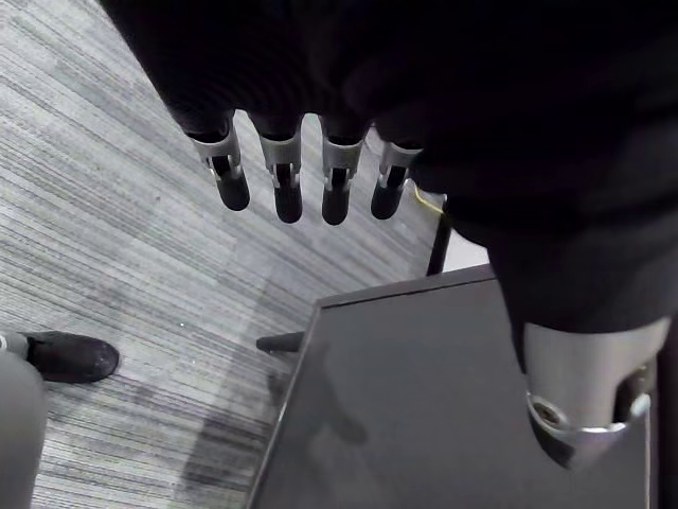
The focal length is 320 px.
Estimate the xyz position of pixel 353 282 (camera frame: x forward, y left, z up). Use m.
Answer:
(0.789, -0.019, -0.042)

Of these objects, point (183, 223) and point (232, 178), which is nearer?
point (232, 178)

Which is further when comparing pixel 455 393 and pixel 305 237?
pixel 305 237

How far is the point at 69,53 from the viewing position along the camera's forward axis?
0.53 metres

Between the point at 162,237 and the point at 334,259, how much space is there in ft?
1.17

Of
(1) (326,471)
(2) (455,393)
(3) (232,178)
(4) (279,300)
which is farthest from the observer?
(4) (279,300)

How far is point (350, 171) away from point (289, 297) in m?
0.57

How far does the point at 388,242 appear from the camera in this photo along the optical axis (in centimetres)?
88.3

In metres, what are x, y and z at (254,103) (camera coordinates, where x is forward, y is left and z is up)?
(0.069, 0.019, 0.035)

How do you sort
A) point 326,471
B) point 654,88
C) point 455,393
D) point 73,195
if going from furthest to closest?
point 73,195 → point 326,471 → point 455,393 → point 654,88

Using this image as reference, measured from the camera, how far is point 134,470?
484 millimetres

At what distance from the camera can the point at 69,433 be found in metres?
0.45

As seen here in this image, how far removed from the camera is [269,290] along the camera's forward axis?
658 mm

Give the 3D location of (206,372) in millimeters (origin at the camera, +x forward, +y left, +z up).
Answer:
(566, 244, -188)

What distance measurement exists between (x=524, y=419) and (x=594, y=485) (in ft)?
0.14

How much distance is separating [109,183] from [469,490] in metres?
0.63

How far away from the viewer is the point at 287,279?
0.69 m

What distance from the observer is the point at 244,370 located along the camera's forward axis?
604 mm

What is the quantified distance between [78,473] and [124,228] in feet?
1.19

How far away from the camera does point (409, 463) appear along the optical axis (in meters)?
0.23

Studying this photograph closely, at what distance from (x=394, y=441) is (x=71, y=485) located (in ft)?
1.60

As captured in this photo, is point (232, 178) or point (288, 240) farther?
point (288, 240)

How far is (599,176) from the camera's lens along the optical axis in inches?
1.49
